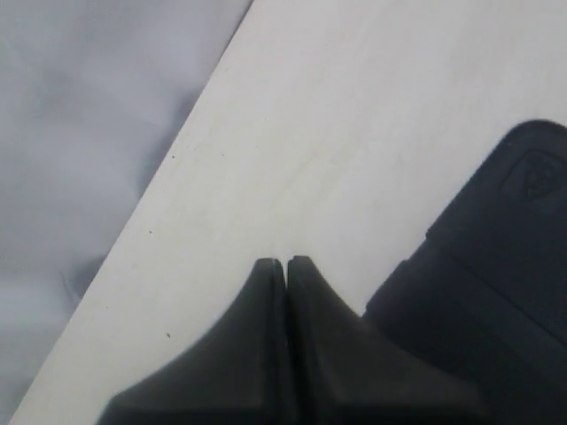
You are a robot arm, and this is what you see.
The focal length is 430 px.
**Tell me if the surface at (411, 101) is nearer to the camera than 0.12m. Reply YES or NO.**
NO

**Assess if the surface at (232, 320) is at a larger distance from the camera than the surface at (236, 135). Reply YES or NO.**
NO

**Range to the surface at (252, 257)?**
0.313m

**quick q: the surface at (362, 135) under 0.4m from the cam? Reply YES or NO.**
YES

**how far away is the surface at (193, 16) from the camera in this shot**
0.416m

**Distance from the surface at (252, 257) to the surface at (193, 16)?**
0.246m

